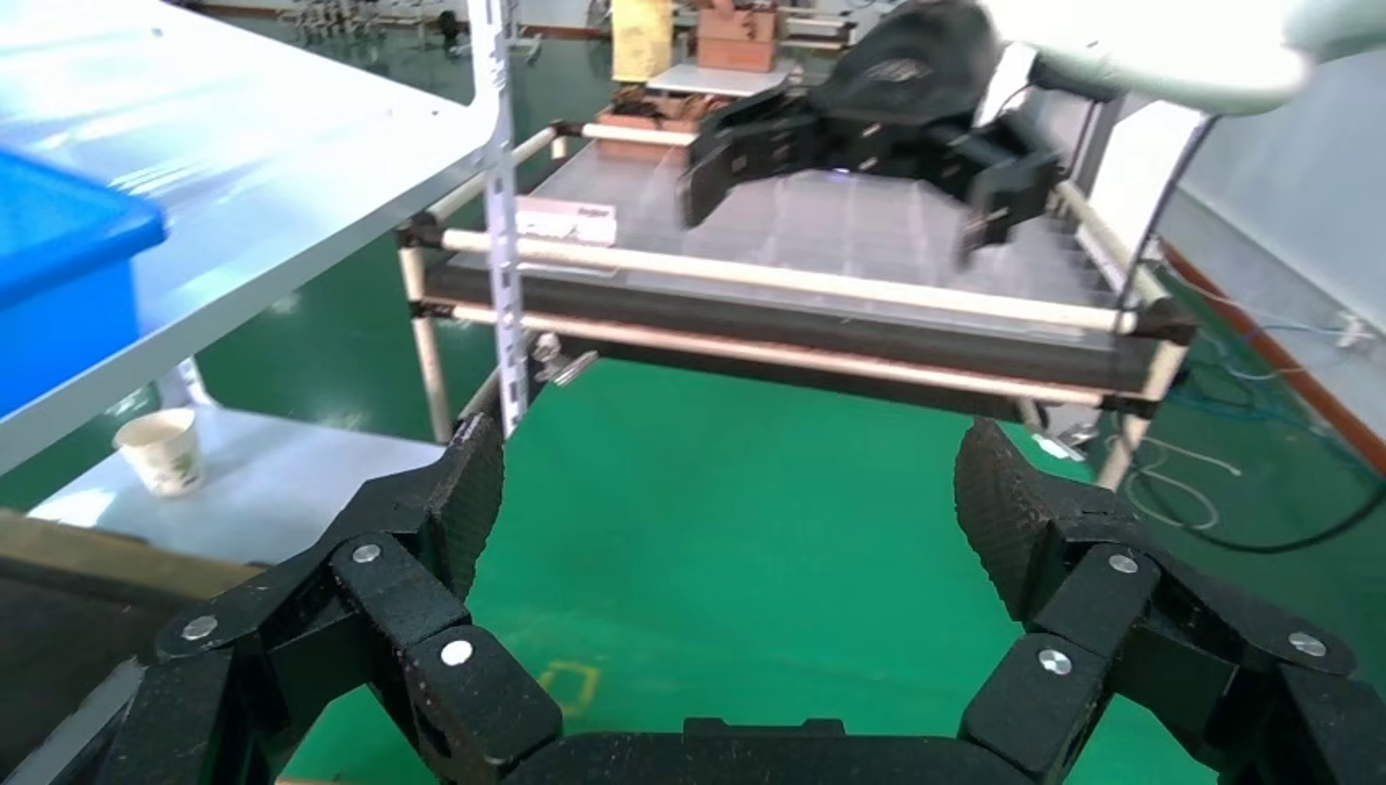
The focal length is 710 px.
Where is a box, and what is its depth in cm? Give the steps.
Pixel: (734, 36)
Opposite edges: (697, 40), (775, 40)
Span in the image = 775 - 697 = 78 px
Actual span ≈ 37.2 cm
Depth = focal length · actual span / span in the image = 710 · 37.2 / 78 = 338.6 cm
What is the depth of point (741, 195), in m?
1.33
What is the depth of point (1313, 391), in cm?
231.4
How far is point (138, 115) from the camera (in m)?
0.54
